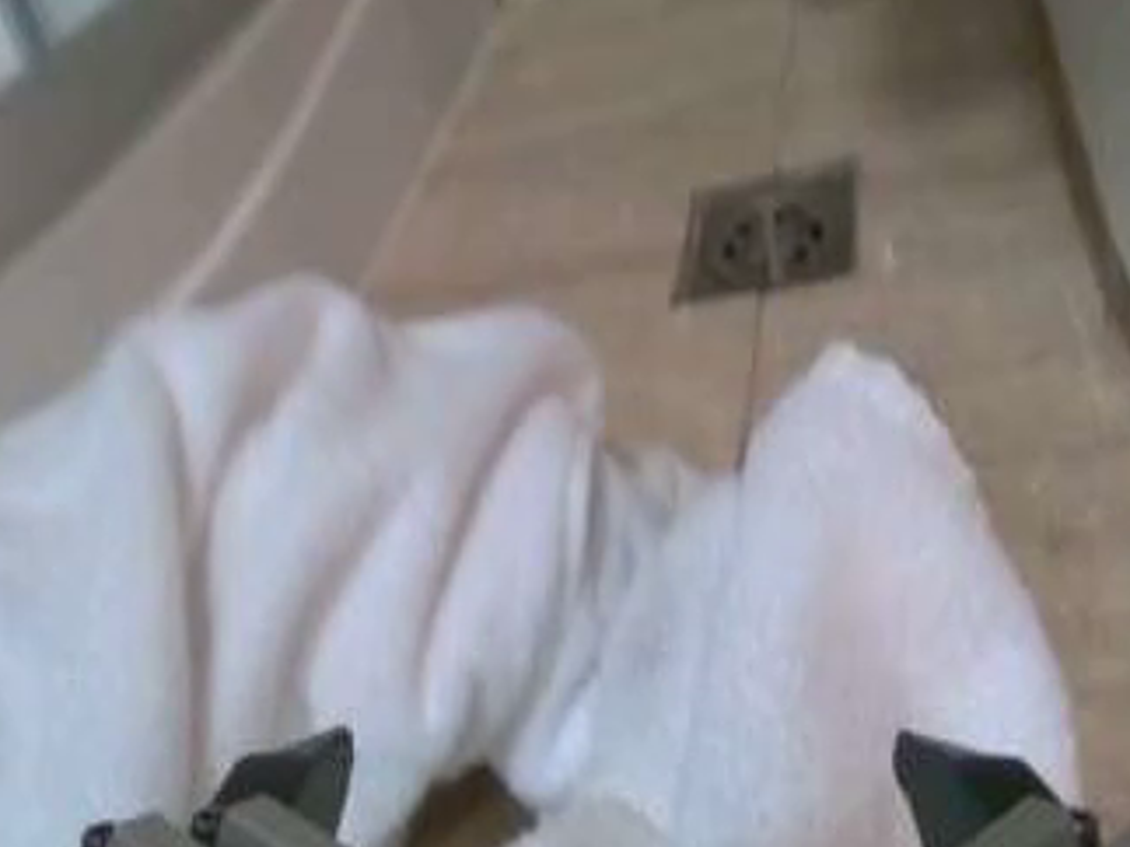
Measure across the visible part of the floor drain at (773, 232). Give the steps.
Real size: about 10.0 cm
Edge pixels: (680, 252), (855, 215)
Apparent size = sqrt((855 - 680)^2 + (252 - 215)^2) = 179 px
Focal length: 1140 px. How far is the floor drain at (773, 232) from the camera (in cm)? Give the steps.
Depth = focal length * real size / apparent size = 1140 * 10.0 / 179 = 63.7 cm
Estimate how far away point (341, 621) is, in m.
0.39
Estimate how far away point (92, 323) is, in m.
0.59
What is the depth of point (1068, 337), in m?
0.52
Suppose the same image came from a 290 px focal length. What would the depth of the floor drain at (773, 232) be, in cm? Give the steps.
Depth = focal length * real size / apparent size = 290 * 10.0 / 179 = 16.2 cm
